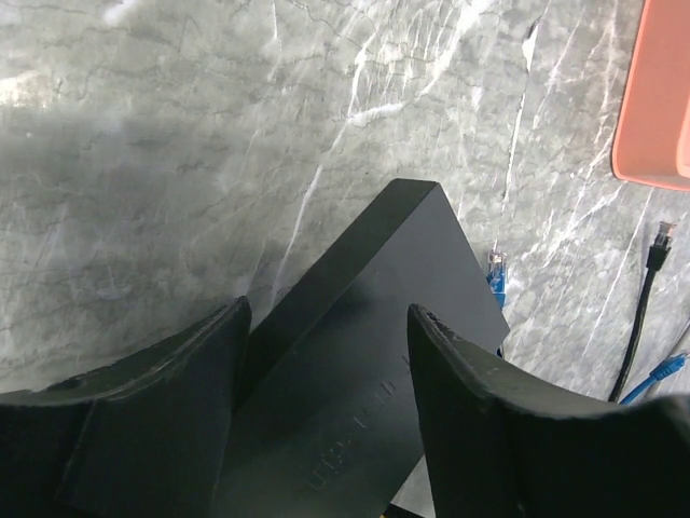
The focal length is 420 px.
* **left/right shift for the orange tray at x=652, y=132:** 20.6 centimetres right.
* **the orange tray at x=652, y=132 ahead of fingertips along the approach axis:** 16.1 centimetres.
